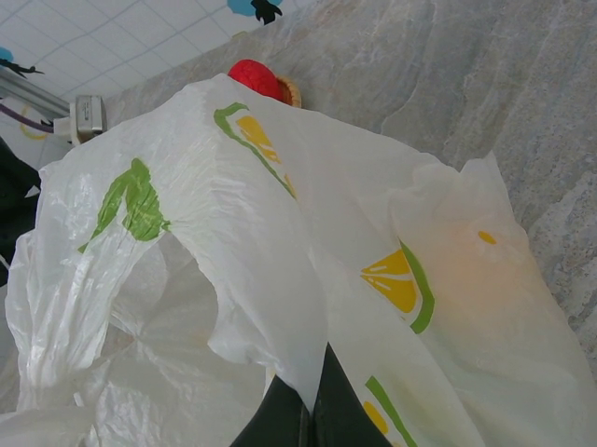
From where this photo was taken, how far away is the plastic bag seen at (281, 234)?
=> 9.7 centimetres
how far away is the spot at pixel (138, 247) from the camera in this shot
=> 13.7 centimetres
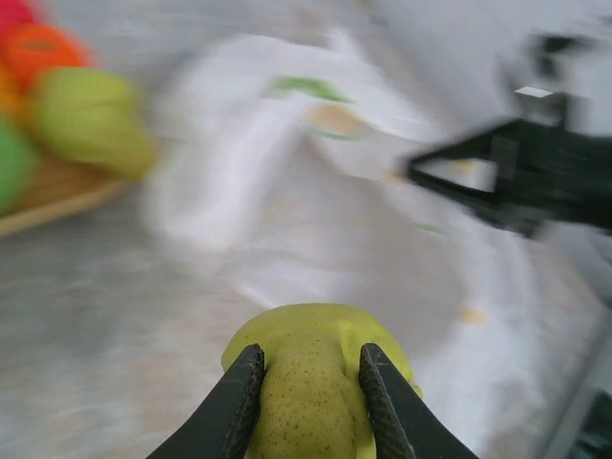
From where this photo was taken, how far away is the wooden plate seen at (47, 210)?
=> 26.1 centimetres
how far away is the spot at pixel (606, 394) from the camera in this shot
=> 44.2 centimetres
